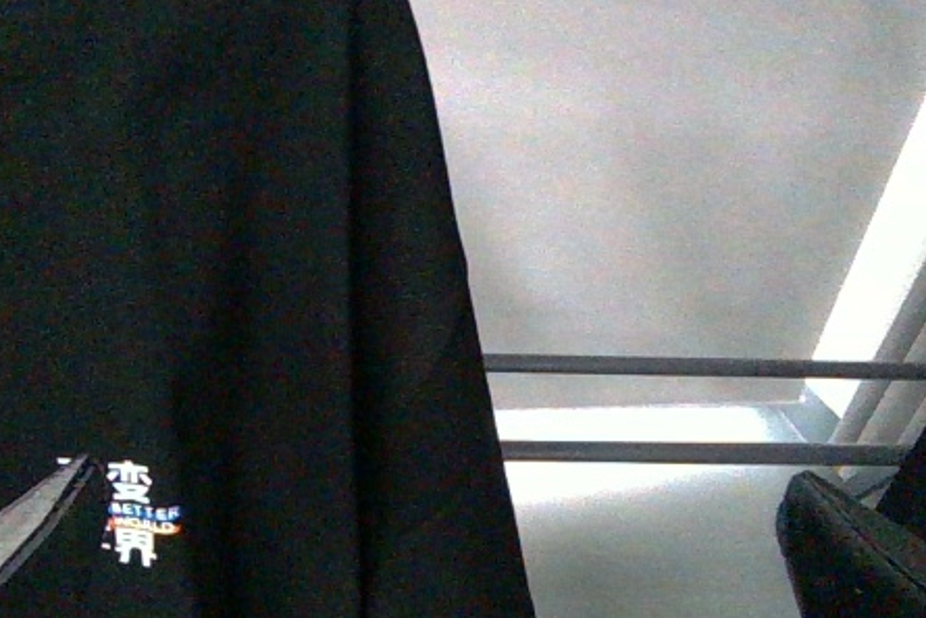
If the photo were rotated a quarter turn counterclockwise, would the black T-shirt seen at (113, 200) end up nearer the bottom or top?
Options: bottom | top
bottom
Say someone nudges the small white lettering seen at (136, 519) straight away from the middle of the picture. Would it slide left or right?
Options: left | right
left
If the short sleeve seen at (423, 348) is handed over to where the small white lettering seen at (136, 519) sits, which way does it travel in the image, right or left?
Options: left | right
left
